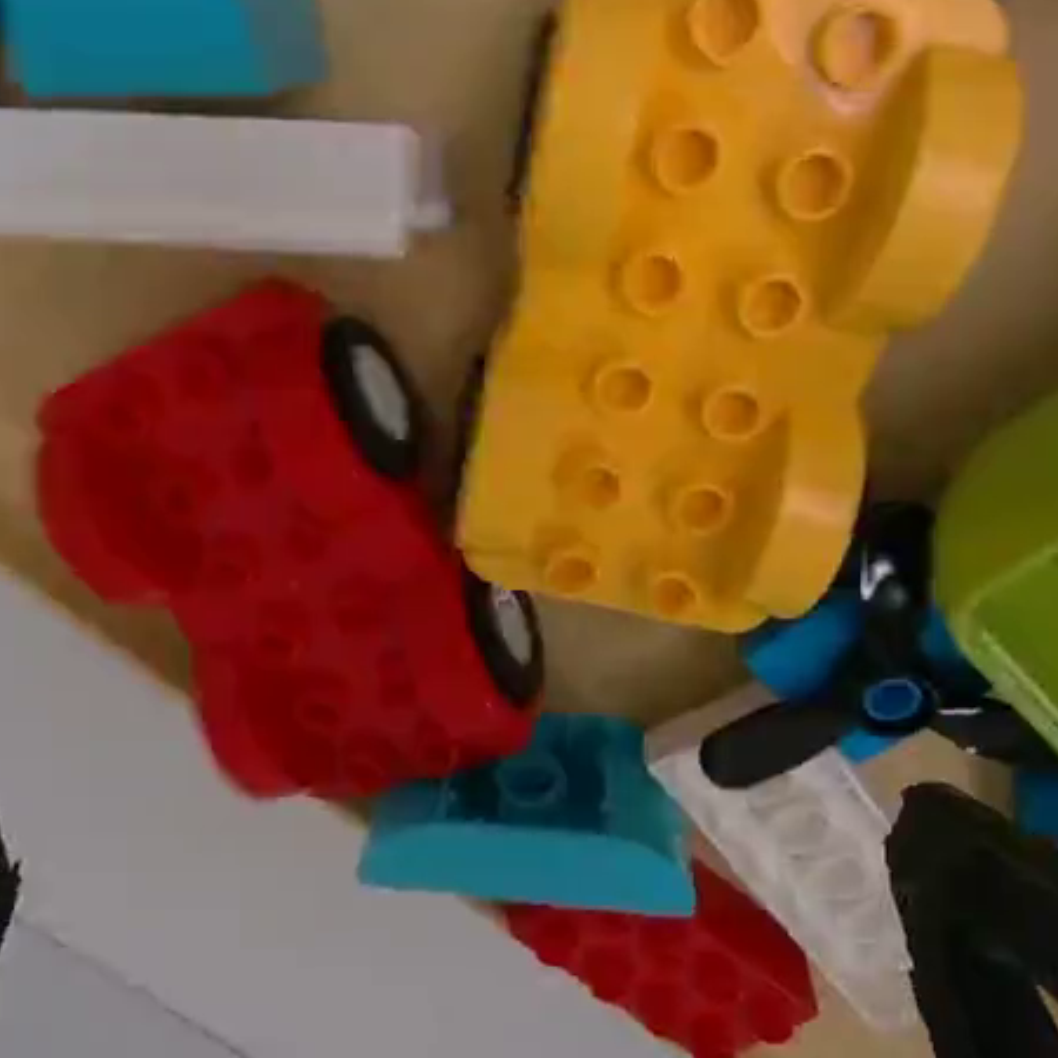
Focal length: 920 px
<question>Does the white block near (22, 172) need to move down or up in the image so that it reaches the blue block near (565, 824)?</question>
<answer>down</answer>
<question>Is the blue block near (565, 824) on the right-hand or left-hand side of the studded yellow block near (774, 137) in this picture?</question>
<answer>left</answer>
<question>To get to the blue block near (565, 824), what vertical direction in the photo does the studded yellow block near (774, 137) need to move in?</question>
<answer>down</answer>
<question>Relative to the white block near (22, 172), tell me if the blue block near (565, 824) is right or left in the image.</question>
<answer>right</answer>
<question>Would the blue block near (565, 824) be narrow enough for fingers opened to 0.02 m? Yes or no?</question>
<answer>no</answer>
<question>does moving the white block near (22, 172) to the blue block near (565, 824) mean bringing it closer to the camera or farther from the camera?</question>
<answer>farther</answer>
<question>Moving the studded yellow block near (774, 137) so it sits at the blue block near (565, 824): farther from the camera, or closer to the camera?</question>
<answer>farther</answer>
